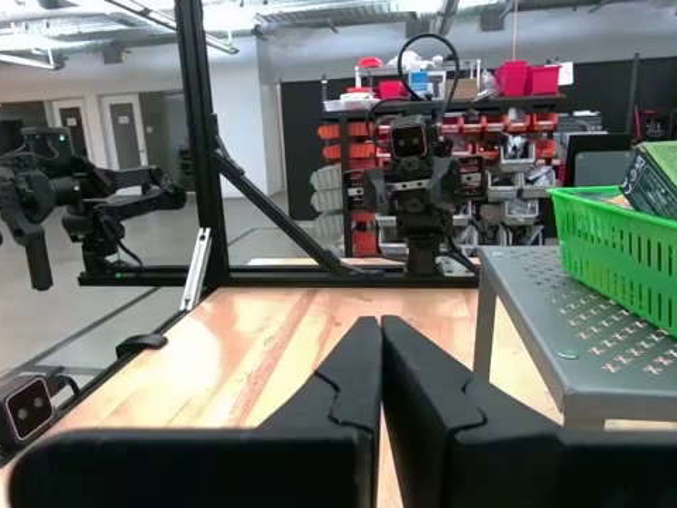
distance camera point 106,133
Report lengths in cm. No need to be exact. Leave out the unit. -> 468
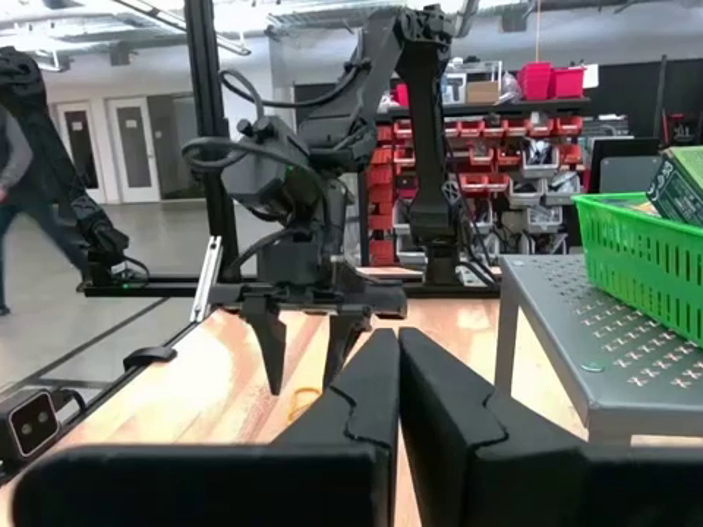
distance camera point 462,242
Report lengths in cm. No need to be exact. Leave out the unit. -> 75
